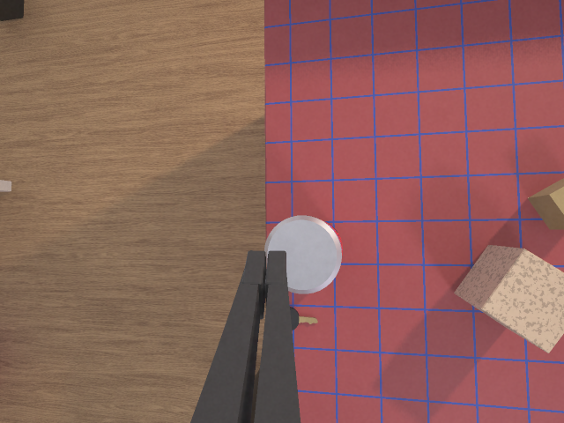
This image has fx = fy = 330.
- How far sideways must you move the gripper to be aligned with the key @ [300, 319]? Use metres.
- 0.024 metres to the right.
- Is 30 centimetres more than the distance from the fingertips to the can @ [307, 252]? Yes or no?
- Yes.
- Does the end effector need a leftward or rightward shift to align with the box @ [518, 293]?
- Right.
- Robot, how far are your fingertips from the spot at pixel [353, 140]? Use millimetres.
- 282 millimetres.
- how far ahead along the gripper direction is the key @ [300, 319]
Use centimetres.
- 16.3 centimetres.
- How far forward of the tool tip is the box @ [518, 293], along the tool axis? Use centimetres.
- 10.3 centimetres.
